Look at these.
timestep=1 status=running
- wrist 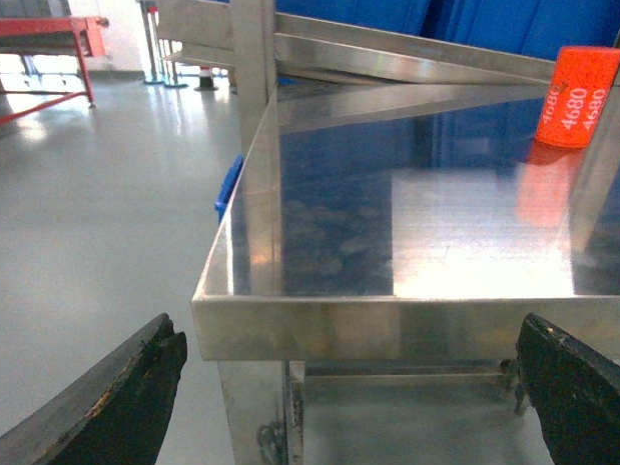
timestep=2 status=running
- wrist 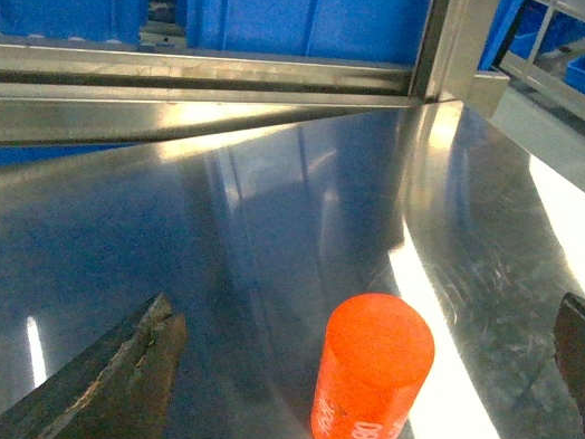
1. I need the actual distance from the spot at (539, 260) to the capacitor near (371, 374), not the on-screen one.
255 mm
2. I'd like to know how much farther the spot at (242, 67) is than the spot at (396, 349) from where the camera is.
309 mm
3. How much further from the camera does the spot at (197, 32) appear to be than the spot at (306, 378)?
226 mm
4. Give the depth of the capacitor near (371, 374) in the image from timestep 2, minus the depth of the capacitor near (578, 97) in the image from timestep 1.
-187 mm
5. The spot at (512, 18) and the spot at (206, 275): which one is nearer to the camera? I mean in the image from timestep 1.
the spot at (206, 275)
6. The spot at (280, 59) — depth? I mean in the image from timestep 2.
511 mm
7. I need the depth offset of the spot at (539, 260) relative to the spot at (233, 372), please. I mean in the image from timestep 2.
95 mm
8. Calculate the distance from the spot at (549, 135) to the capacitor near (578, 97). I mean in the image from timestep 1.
41 mm
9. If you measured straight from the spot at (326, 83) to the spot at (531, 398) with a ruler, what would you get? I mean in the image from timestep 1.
645 mm
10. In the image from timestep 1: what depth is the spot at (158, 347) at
87 mm
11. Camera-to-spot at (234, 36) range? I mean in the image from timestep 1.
630 mm
